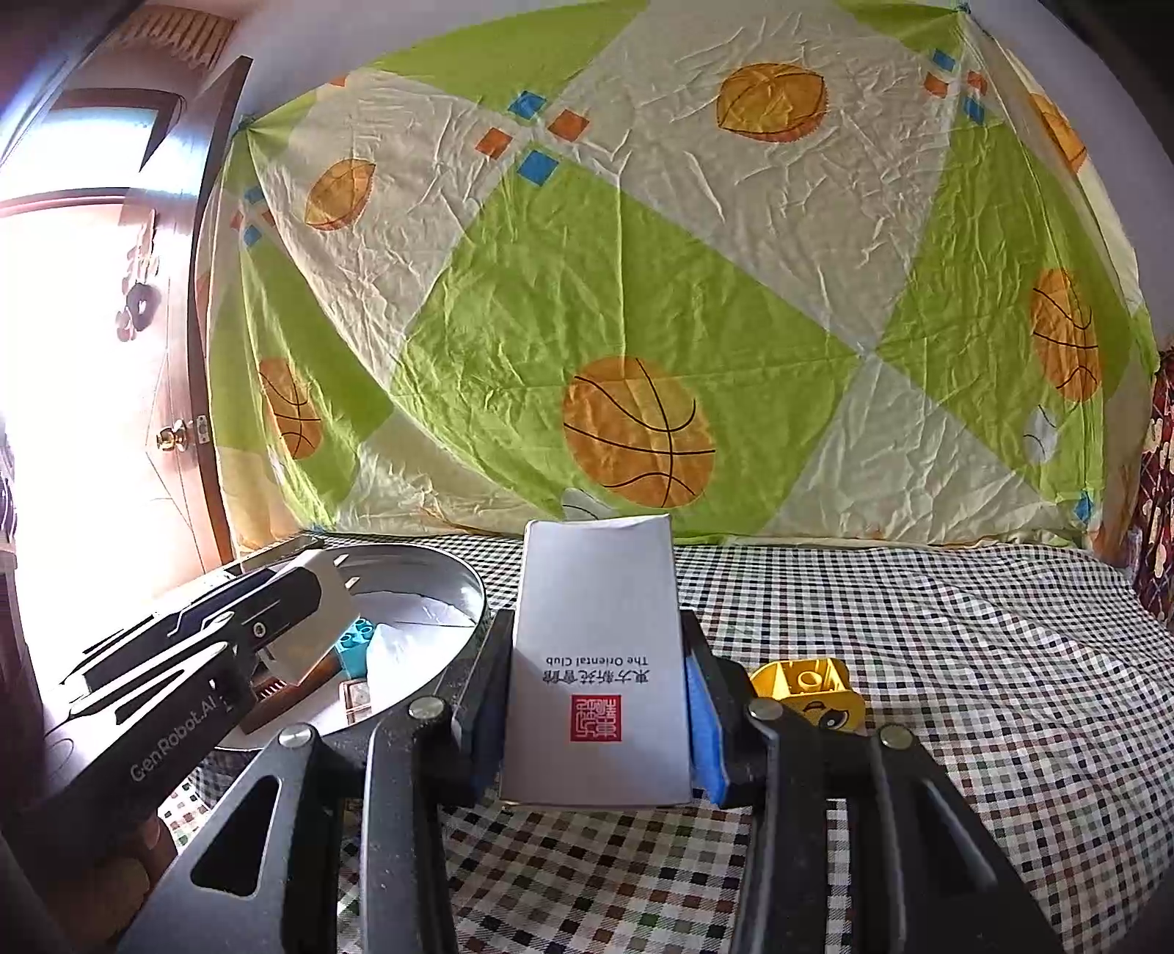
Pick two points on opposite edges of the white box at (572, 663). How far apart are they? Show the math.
True span ≈ 3.9 cm
Opposite edges: (511, 666), (683, 660)
Span in the image = √((683 - 511)² + (666 - 660)²) = 172 px
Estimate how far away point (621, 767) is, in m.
0.08
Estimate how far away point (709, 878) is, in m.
0.13
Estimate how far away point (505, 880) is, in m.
0.14
